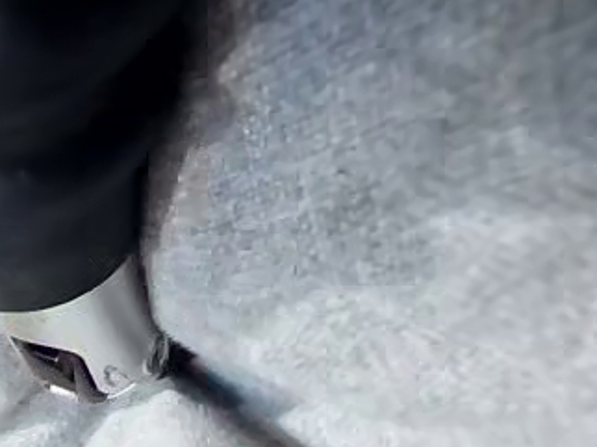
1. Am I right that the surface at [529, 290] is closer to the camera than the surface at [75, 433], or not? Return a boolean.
true
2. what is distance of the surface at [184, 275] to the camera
0.074 m
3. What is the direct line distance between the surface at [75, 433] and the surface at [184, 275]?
0.053 m
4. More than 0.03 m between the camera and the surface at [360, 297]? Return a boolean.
true
